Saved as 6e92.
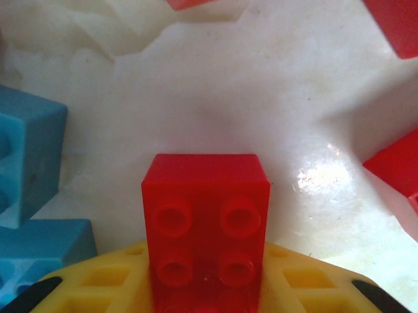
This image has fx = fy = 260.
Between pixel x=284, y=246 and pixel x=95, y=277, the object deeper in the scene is pixel x=284, y=246.
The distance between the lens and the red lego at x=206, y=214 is 2.6 in.
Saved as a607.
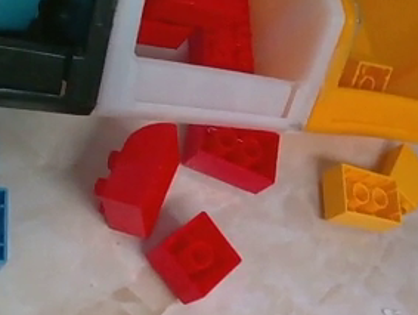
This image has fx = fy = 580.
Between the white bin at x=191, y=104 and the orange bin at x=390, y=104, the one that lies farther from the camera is the orange bin.
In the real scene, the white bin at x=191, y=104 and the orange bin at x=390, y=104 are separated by 5.5 in, point to point.
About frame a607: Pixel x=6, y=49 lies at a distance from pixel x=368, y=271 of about 9.5 in.
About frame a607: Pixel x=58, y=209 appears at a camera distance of 10.9 in.
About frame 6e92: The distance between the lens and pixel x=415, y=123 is 2.9 in.
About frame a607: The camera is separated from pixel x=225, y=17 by 12.9 in.
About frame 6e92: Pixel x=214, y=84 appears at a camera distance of 2.8 in.
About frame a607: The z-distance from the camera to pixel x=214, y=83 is 11.7 in.
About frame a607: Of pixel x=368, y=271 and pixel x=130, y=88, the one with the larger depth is pixel x=368, y=271.
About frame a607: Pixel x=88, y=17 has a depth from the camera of 10.1 in.
